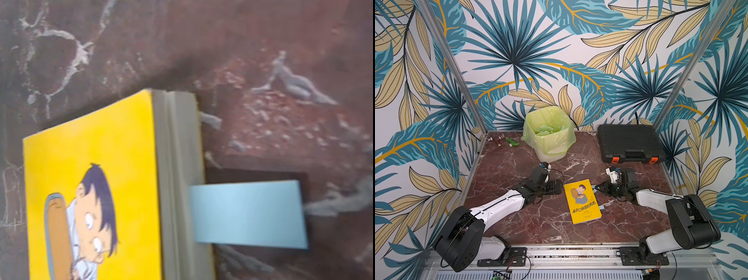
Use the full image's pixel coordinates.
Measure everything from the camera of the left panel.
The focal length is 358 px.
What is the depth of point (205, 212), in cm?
13.0
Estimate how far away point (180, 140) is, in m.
0.135
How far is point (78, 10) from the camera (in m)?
0.211
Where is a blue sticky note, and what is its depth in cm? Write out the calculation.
Location: (249, 214)
Edges: (191, 220), (304, 214)
Size in pixels = √((304 - 191)² + (220 - 214)²) = 113 px
True size ≈ 4.0 cm
Distance from the camera = focal length · true size / size in pixels = 358 · 4.0 / 113 = 12.7 cm
